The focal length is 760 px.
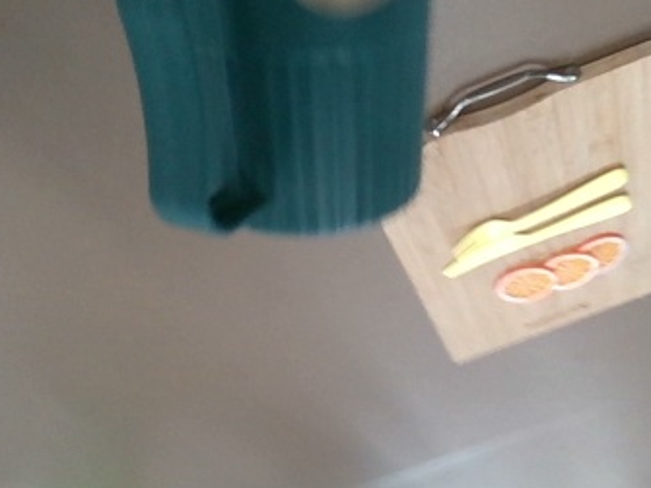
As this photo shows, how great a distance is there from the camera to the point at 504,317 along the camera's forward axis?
2.465ft

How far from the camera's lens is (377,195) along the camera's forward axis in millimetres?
228

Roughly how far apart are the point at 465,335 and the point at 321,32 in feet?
1.979

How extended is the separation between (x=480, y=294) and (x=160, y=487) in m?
0.476

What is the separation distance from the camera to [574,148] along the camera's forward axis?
1.902 ft

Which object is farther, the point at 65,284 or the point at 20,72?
the point at 65,284

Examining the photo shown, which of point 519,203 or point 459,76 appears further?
point 519,203

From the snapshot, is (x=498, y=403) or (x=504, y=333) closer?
(x=504, y=333)

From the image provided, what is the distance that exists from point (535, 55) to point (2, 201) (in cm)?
38.3

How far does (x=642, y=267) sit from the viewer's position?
72.4cm

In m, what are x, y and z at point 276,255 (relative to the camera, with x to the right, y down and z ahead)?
(-0.038, 0.011, 0.641)

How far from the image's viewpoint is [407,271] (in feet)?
2.176

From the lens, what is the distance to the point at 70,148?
52.5 cm

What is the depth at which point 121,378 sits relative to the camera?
0.734 metres

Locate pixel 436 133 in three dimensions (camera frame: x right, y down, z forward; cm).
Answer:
(8.2, -8.0, 55.0)

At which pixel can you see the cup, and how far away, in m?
(284, 70), 0.201 m

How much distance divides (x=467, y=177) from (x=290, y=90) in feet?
1.309

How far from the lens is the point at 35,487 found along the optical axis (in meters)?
0.863
